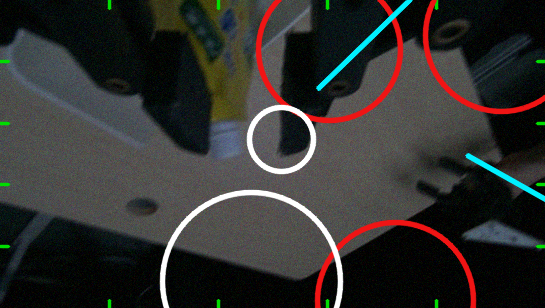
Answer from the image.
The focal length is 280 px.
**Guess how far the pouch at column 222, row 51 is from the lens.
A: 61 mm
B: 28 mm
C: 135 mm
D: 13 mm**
C

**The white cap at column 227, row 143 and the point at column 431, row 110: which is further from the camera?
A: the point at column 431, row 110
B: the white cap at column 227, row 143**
A

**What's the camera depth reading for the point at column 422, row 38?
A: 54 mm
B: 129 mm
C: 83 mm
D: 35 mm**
A

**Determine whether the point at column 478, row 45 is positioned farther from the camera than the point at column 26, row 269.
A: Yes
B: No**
B

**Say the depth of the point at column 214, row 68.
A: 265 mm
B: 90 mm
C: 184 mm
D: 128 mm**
D

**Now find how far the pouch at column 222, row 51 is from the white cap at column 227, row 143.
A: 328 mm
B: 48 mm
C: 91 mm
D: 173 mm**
B

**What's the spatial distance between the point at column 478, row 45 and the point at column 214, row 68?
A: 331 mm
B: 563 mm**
B

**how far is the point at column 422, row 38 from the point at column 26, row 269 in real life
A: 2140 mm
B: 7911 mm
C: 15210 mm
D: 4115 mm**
A

